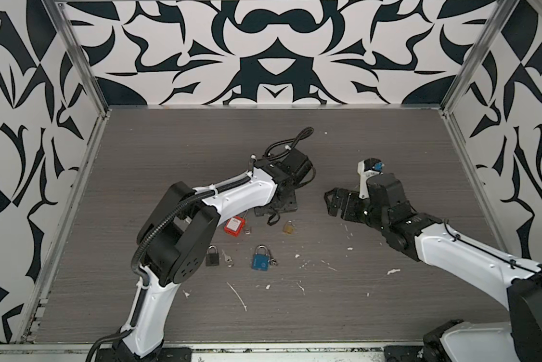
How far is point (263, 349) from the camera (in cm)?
78.5
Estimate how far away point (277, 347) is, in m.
0.78
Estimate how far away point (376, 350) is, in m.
0.79
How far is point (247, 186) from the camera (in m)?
0.64
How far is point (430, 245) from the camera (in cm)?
60.2
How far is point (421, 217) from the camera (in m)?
0.67
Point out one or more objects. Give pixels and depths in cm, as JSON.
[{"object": "blue padlock", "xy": [261, 260], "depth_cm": 90.5}]
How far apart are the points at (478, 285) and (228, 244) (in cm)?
57.0
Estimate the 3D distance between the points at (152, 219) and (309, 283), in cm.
47.9
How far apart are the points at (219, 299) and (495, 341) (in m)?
0.54
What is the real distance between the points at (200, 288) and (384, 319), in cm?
42.6
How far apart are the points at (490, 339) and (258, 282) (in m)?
0.48
